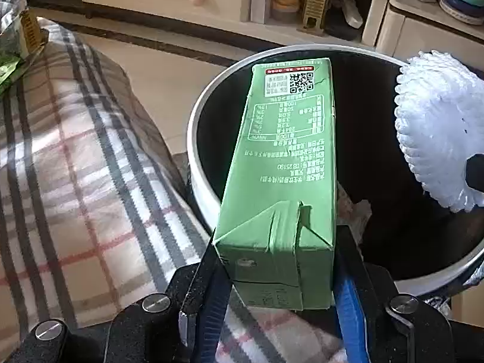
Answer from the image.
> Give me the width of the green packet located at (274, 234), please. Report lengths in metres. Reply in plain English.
Side to side, the width of the green packet located at (274, 234) is about 0.032 m.
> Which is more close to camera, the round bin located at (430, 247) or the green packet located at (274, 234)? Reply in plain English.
Between the green packet located at (274, 234) and the round bin located at (430, 247), the nearer to the camera turns out to be the green packet.
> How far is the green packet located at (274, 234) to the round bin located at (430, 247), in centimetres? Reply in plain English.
The 3D distance between the green packet located at (274, 234) and the round bin located at (430, 247) comes to 19.8 cm.
